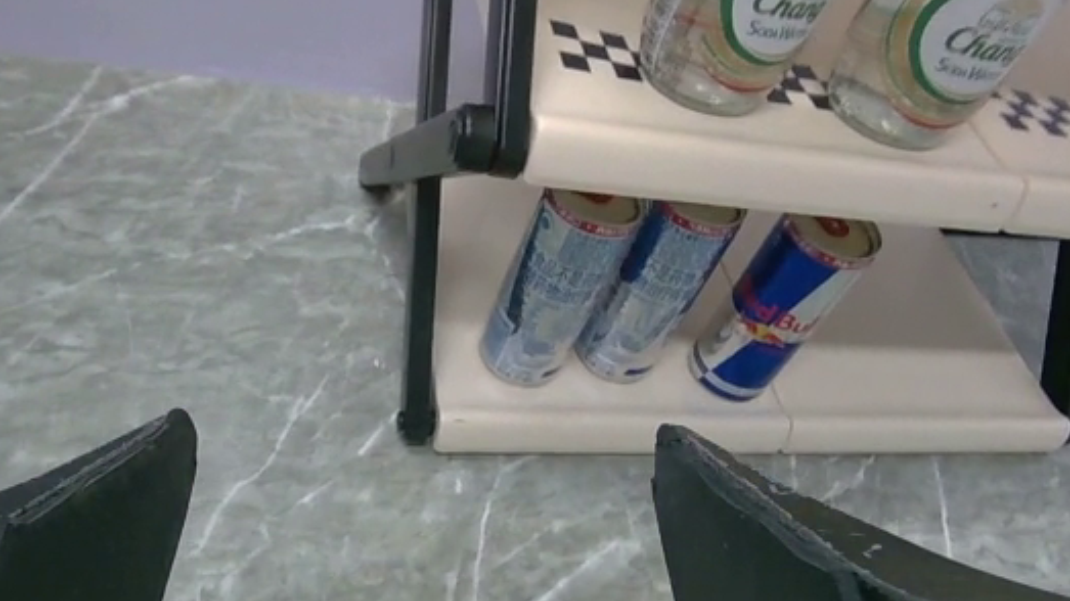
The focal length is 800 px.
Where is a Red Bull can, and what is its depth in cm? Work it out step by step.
Pixel: (813, 258)
Endpoints: (746, 271), (815, 326)
Size in the image = sqrt((815 - 746)**2 + (326 - 271)**2) = 88 px
True size ~ 4.8 cm
Distance from the camera = focal length * true size / size in the image = 800 * 4.8 / 88 = 43.6 cm
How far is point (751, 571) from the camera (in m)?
0.100
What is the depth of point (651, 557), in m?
0.459
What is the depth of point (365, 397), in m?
0.483
